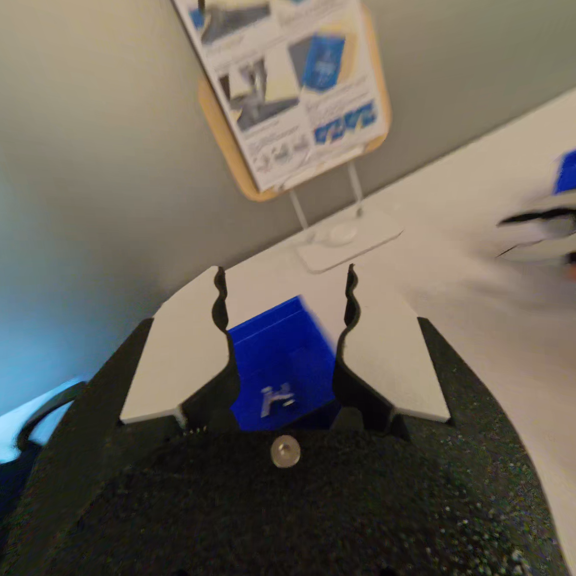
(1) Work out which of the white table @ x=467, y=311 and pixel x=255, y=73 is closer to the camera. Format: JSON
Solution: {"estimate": "white table @ x=467, y=311"}
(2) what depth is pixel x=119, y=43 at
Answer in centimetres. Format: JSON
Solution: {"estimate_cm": 38.0}
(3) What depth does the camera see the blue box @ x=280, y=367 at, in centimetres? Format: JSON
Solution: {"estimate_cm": 38.7}
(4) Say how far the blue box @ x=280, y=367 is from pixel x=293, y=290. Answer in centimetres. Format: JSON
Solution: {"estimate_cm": 16.8}
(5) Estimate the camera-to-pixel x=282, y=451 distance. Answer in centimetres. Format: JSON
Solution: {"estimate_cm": 5.2}
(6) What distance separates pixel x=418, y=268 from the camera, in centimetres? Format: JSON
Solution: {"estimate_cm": 43.4}
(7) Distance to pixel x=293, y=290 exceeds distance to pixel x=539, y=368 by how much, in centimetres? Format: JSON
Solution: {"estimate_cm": 22.1}
